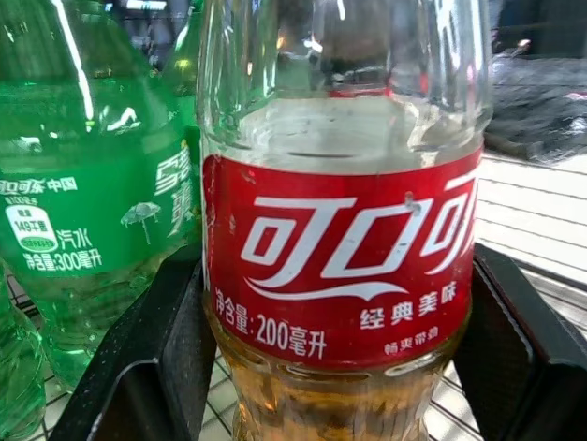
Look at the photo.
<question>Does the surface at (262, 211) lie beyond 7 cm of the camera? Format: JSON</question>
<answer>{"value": false}</answer>
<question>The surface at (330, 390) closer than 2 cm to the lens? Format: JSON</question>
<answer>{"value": false}</answer>
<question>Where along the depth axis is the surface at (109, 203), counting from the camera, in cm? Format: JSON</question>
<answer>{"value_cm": 9.1}</answer>
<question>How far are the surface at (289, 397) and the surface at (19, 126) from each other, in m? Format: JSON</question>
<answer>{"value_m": 0.084}</answer>
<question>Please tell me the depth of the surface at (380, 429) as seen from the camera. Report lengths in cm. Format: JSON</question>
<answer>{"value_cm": 6.7}</answer>
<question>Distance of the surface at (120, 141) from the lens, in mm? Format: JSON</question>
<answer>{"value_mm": 91}</answer>
